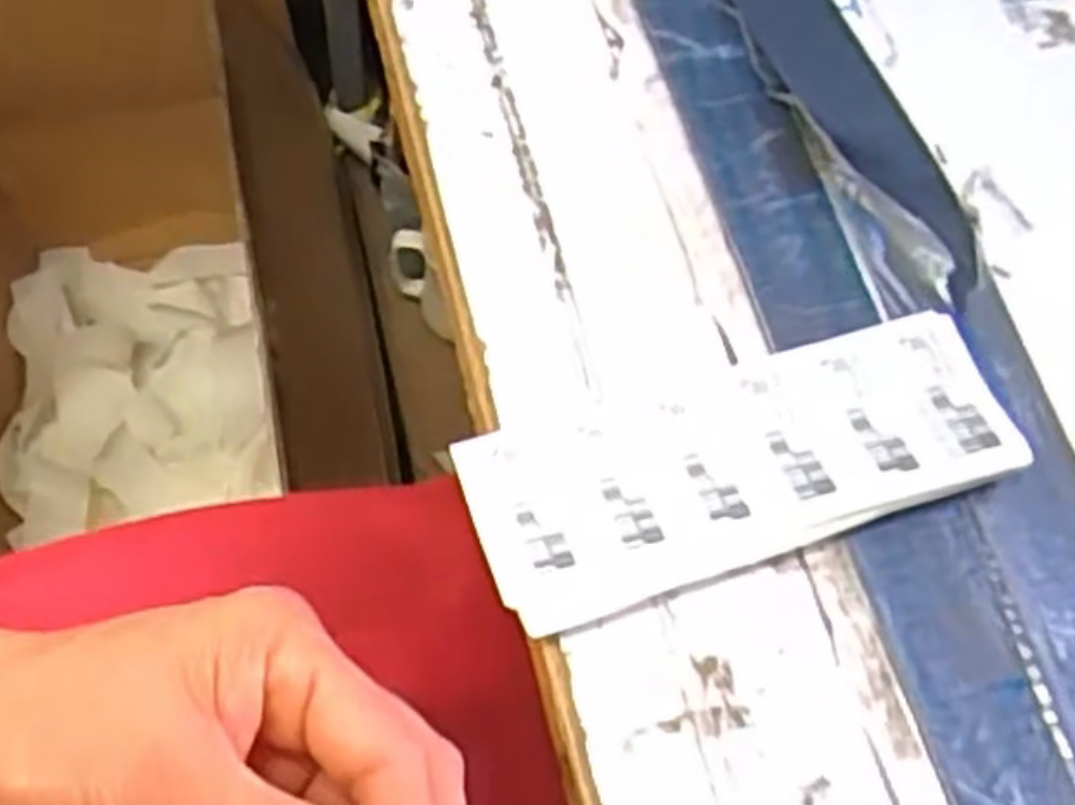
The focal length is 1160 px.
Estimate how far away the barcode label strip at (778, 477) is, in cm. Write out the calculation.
Edge pixels: (482, 551), (987, 382)
True size ≈ 15.3 cm
Size in the image = √((987 - 482)² + (551 - 382)²) = 533 px
Depth = focal length · true size / size in the image = 1160 · 15.3 / 533 = 33.3 cm
